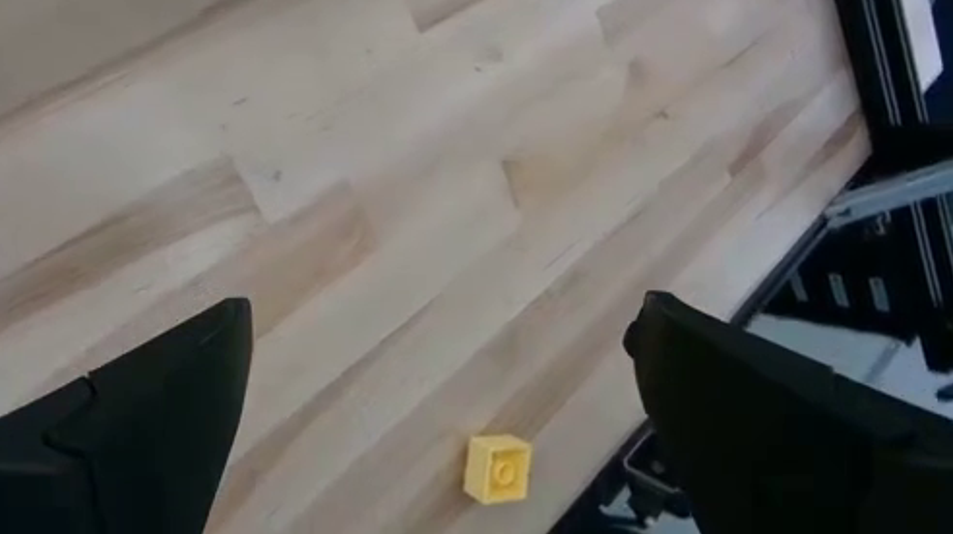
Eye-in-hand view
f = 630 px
In this image, is the small yellow building block at (498, 457) narrower than 0.064 m?
[a] Yes
[b] No
a

